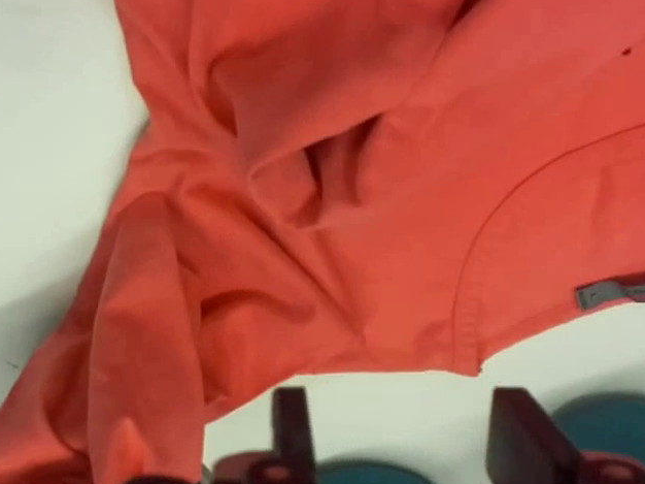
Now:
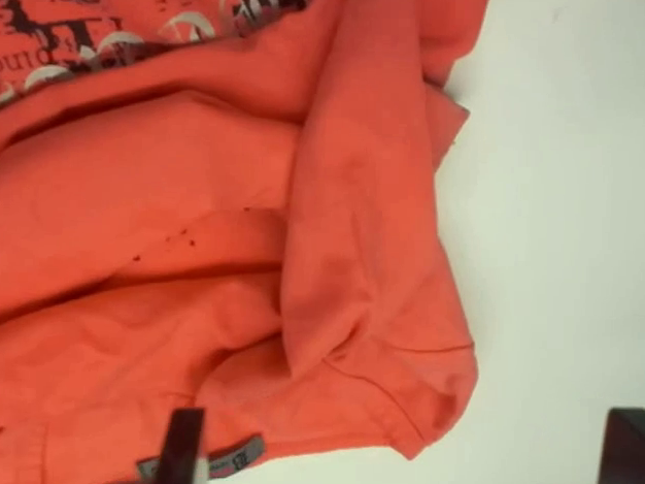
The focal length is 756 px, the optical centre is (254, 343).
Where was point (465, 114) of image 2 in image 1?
out of view
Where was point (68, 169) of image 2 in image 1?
out of view
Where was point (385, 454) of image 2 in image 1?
out of view
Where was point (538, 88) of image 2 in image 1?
out of view
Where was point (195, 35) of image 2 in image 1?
out of view
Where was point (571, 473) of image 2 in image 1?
out of view
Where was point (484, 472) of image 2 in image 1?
out of view
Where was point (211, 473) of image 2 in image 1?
out of view
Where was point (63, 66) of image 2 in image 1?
out of view
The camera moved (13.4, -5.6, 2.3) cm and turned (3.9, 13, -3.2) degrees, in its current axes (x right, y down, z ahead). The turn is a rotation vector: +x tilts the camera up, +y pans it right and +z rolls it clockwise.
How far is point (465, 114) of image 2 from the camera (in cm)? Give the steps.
In image 1: out of view, so can't triangulate
Estimated depth ≈ 28.6 cm
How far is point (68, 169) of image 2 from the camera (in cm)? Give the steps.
In image 1: out of view, so can't triangulate
Estimated depth ≈ 27.6 cm
